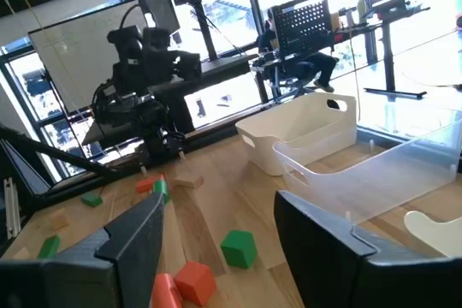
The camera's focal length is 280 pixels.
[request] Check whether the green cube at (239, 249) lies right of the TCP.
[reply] Yes.
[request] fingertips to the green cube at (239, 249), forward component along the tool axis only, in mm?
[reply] 161
